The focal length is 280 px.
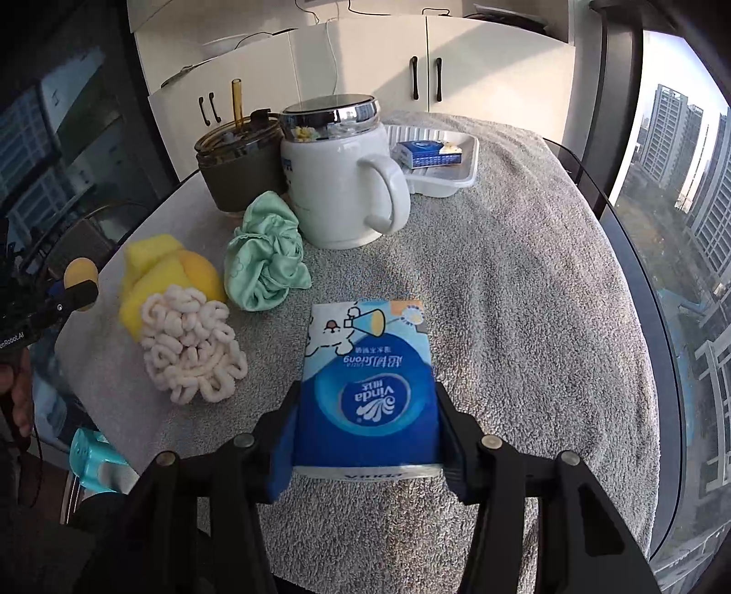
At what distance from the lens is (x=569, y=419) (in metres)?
0.132

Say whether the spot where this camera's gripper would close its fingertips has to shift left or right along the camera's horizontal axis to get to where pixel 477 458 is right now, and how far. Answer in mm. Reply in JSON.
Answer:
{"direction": "right", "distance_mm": 32}

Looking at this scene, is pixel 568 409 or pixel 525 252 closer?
pixel 568 409

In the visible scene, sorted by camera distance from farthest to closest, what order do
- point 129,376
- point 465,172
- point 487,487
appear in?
1. point 465,172
2. point 129,376
3. point 487,487

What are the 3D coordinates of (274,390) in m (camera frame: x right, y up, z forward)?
(-0.058, -0.046, 0.165)

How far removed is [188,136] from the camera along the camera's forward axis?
2.634ft

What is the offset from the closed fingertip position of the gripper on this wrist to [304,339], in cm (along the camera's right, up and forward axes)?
(-4.3, 2.1, 5.6)

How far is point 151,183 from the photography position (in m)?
0.922

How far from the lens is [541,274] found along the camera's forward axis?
0.198 m

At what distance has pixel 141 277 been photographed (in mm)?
159

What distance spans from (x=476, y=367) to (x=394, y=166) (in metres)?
0.139

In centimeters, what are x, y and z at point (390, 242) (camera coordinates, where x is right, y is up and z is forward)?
(2.1, 6.4, 23.3)

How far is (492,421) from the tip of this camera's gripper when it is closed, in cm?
7.6

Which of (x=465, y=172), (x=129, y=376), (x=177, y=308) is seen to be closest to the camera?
(x=177, y=308)

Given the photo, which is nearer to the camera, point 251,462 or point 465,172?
point 251,462

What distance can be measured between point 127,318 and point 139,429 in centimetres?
8.7

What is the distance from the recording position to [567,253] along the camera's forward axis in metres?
0.216

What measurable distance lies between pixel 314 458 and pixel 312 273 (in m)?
0.162

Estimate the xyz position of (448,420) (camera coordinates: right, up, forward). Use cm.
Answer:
(2.8, -3.5, 8.9)

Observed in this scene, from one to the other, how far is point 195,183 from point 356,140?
0.401 metres

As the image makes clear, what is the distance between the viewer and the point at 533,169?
0.329 m

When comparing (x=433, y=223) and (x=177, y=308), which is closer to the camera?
(x=177, y=308)

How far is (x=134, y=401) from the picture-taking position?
0.161m

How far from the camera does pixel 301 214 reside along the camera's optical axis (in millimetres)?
215

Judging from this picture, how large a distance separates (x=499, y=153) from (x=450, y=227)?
0.816ft

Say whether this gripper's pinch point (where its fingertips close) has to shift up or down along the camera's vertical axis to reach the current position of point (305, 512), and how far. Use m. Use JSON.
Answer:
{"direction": "down", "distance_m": 0.067}

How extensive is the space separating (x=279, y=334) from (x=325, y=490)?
0.356ft
